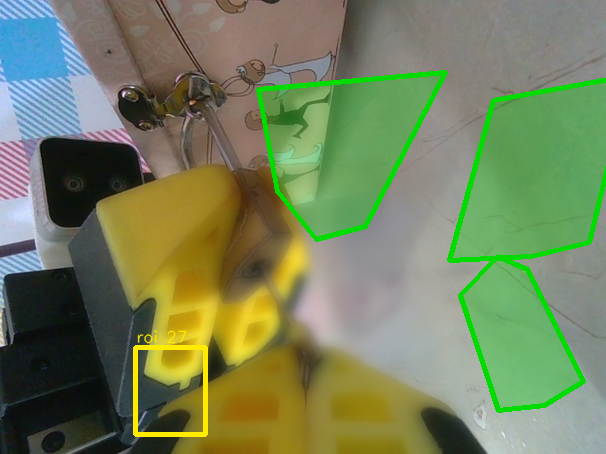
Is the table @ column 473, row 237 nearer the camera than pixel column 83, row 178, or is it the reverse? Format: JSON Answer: {"value": "table @ column 473, row 237"}
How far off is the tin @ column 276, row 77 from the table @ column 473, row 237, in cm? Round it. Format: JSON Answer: {"value_cm": 9}
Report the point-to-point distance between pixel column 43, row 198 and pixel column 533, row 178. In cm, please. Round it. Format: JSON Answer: {"value_cm": 17}
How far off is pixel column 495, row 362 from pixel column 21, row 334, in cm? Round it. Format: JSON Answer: {"value_cm": 14}
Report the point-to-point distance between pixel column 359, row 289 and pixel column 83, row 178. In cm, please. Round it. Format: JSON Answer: {"value_cm": 14}
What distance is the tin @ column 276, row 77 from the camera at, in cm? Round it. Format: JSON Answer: {"value_cm": 14}
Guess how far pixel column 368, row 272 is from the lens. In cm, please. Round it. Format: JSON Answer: {"value_cm": 18}
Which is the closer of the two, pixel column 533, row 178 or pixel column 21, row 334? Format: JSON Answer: {"value": "pixel column 533, row 178"}
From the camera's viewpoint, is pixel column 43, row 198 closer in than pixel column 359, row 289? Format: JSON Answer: {"value": true}
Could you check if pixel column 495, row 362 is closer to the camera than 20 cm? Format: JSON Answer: {"value": true}
